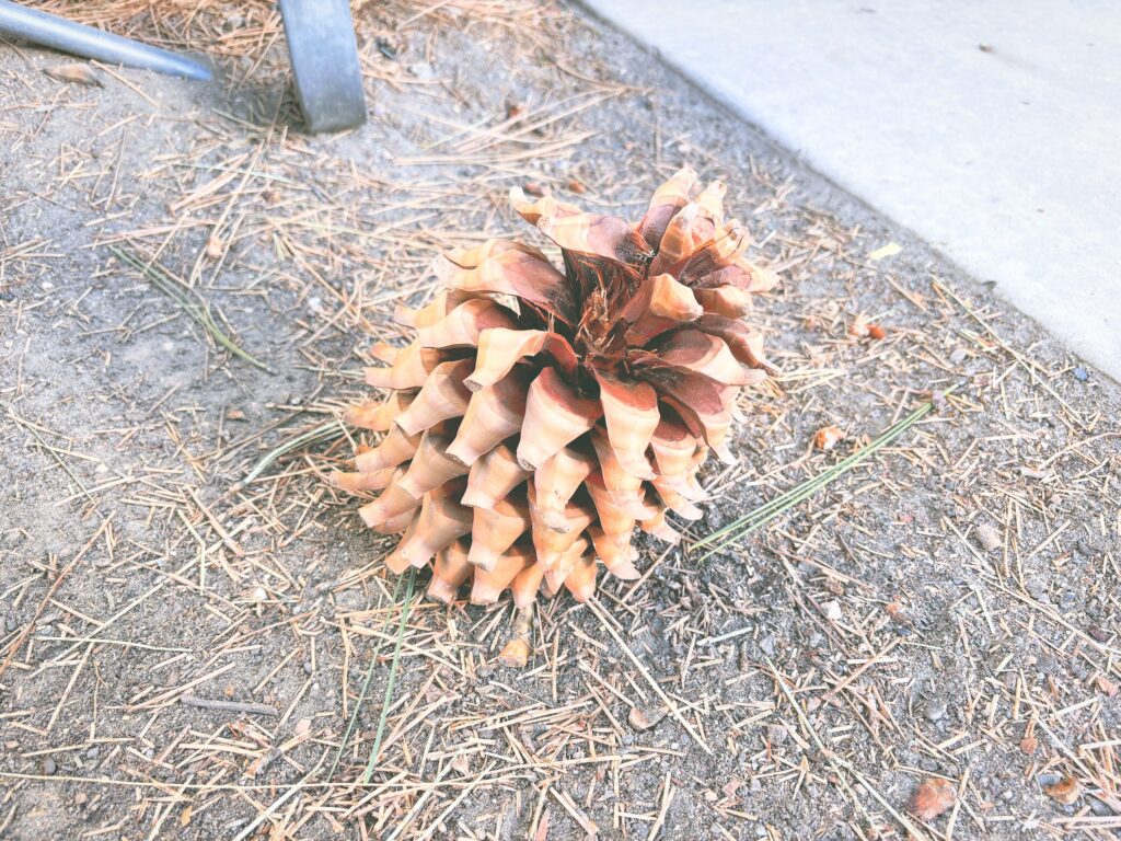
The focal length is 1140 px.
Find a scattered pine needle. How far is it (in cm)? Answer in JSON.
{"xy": [806, 486], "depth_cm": 53.8}
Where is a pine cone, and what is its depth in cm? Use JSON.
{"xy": [562, 398], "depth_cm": 42.5}
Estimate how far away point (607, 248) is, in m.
0.427
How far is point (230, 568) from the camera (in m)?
0.494
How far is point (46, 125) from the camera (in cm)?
65.0
